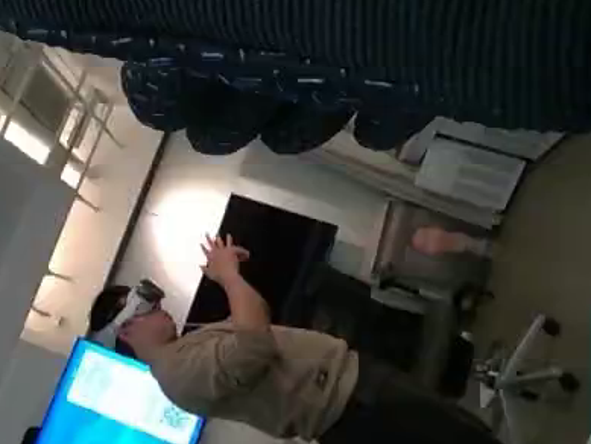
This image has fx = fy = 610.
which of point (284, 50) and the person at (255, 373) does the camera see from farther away The person at (255, 373)
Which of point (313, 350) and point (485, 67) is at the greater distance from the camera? Point (313, 350)
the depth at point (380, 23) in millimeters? Roughly 82 mm
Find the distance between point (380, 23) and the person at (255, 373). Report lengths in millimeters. Roughly 1468 mm
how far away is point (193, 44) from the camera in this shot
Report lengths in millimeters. Roughly 91 mm
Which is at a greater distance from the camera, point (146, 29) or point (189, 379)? Point (189, 379)
